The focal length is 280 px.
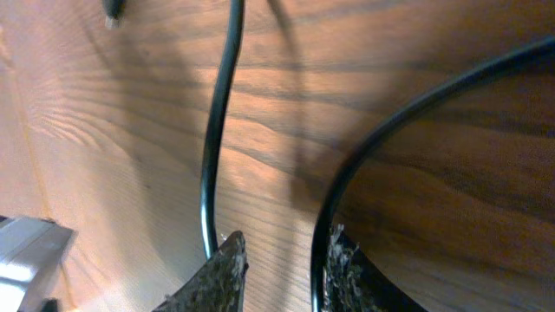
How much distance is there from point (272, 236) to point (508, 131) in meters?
0.089

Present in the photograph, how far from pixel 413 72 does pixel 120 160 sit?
0.232m

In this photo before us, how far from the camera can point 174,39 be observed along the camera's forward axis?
0.461 ft

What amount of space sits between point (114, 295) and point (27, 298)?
30.4 centimetres

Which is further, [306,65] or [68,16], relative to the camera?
[68,16]

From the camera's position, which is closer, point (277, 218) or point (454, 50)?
point (454, 50)

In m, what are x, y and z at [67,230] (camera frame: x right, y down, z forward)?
(-0.095, 0.035, 0.128)

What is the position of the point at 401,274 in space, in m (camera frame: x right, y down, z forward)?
(0.038, 0.036, 0.084)

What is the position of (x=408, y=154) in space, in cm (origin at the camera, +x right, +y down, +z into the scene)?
(3.6, 0.0, 7.5)

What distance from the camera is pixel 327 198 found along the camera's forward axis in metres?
0.094

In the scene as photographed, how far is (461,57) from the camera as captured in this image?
6.3cm

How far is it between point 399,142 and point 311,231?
0.156 ft

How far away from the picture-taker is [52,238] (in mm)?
117

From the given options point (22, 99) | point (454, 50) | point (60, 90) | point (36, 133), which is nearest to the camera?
point (454, 50)

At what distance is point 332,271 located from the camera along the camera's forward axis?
8.1 centimetres

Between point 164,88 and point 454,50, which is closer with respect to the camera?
point 454,50

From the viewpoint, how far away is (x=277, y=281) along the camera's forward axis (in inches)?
4.92

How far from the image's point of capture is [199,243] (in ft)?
0.551

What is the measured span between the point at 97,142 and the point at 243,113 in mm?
220

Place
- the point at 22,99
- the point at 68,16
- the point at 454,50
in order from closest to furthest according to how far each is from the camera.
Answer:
the point at 454,50, the point at 68,16, the point at 22,99

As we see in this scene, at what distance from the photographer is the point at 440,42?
65 mm

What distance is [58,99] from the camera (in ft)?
1.129

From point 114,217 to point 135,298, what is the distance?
0.299ft
